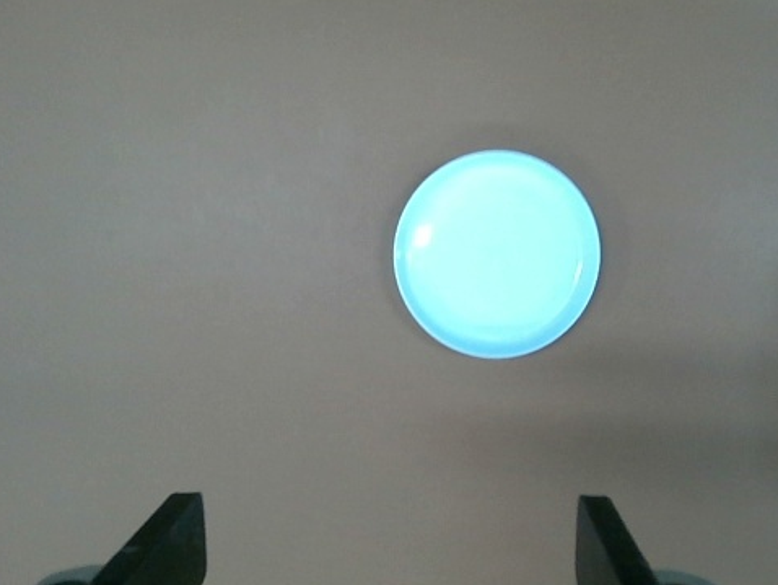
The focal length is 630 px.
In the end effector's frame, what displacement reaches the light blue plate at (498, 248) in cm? right: 7 / up: 7 / forward: 42
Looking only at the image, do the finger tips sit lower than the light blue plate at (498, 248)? yes
